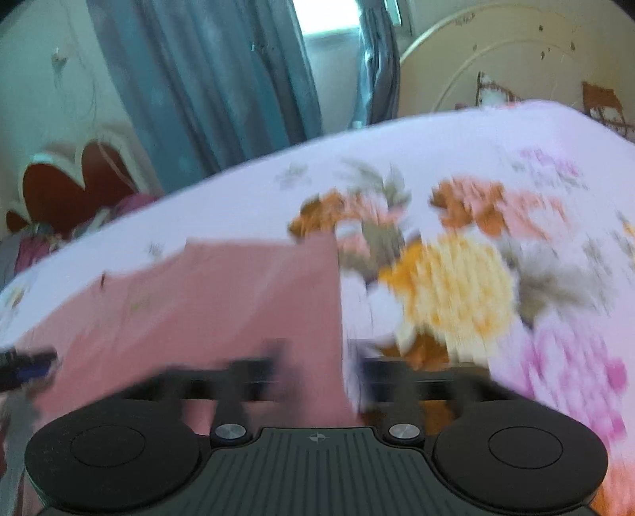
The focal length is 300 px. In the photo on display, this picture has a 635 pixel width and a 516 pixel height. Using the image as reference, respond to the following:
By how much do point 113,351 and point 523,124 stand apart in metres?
0.681

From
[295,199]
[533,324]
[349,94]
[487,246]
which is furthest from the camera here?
[349,94]

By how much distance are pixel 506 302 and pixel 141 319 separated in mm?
330

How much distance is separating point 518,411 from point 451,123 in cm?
50.0

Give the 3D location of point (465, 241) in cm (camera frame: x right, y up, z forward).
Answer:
(13.0, 3.0, 24.0)

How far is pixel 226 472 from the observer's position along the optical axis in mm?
44

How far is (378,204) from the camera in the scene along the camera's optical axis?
307 mm

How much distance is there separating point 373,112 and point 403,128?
2.337 feet

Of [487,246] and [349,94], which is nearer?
[487,246]

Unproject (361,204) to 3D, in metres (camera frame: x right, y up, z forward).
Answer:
(0.046, 0.077, 0.313)

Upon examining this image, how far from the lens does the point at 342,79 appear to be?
100.9 centimetres

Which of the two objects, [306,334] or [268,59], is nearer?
[306,334]

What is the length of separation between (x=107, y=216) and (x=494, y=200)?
5.015 feet

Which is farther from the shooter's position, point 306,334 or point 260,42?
point 260,42

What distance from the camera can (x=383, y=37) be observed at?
0.806 metres

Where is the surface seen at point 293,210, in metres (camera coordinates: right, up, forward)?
(-0.030, 0.075, 0.337)

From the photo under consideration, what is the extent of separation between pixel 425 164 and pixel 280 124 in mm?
924

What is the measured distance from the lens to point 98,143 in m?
1.018

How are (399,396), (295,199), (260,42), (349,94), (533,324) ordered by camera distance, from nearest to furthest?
(399,396) < (533,324) < (295,199) < (260,42) < (349,94)

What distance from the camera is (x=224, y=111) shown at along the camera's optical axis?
1036 mm

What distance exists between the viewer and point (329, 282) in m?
0.240

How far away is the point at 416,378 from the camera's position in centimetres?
8.1

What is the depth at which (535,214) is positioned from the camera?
0.784 feet
